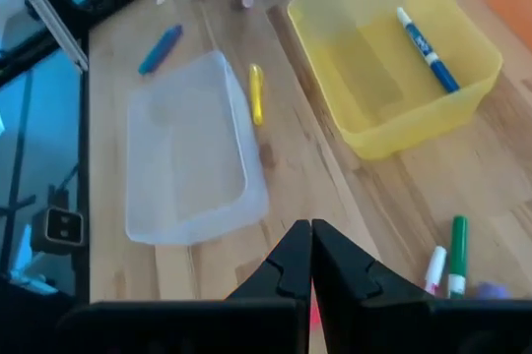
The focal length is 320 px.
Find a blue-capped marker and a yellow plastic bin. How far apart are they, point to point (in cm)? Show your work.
Blue-capped marker: pixel (437, 68), depth ≈ 30.0 cm
Yellow plastic bin: pixel (393, 108), depth ≈ 31.4 cm
Difference in the image plane ≈ 5.1 cm
Depth difference = 31.4 − 30.0 = 1.4 cm
Distance = √(difference in the image plane² + depth difference²) = √(5.1² + 1.4²) = 5.3 cm
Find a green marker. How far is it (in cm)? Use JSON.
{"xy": [459, 225], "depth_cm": 24.7}
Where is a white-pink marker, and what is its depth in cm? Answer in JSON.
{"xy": [437, 261], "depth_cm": 24.4}
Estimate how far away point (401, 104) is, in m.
0.313
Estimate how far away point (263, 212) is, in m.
0.315
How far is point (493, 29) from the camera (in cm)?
30.9
